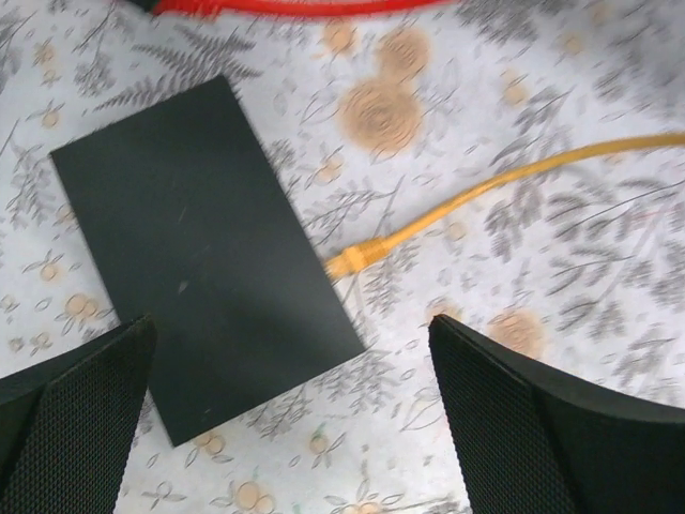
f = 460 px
(1) From this vantage point, how far off is the spot at (263, 411)? Measure in cm.
Solution: Roughly 23.0 cm
(2) Looking at this photo, what's the depth of the spot at (132, 295)? Measure in cm.
Solution: Roughly 21.0 cm
(3) What's the straight distance from the spot at (597, 351) over to the spot at (132, 295)? Measure in cm.
Solution: Roughly 23.7 cm
(4) What's the length of the vector from the spot at (557, 148) to the spot at (219, 353)? Measure in cm.
Solution: Roughly 21.5 cm
(5) what is distance of the spot at (219, 353) to the camera
Measure in cm.
Solution: Roughly 20.8 cm
(6) What is the distance between the camera and the spot at (597, 351)? Measure in cm.
Solution: Roughly 25.0 cm
(7) Check whether the distance from the camera to the spot at (423, 421) is below 10 cm.
Solution: Nope
